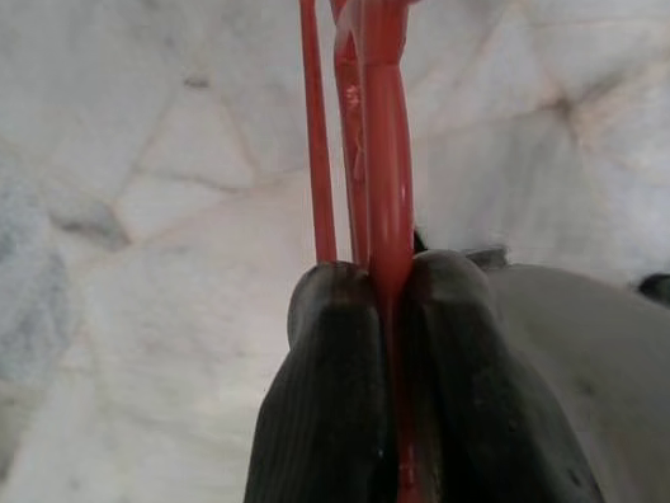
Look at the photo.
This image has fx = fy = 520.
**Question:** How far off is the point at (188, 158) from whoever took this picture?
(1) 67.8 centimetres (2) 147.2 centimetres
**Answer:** 1

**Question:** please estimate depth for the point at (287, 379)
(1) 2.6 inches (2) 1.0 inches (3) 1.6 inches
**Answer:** 1

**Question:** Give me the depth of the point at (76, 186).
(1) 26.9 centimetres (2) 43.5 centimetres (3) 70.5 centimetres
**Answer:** 3

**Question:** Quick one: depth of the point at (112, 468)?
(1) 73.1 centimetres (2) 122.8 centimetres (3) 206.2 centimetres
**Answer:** 1

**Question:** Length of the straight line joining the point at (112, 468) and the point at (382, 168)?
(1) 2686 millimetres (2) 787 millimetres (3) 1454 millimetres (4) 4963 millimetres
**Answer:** 2

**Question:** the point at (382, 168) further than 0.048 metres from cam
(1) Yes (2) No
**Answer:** 1

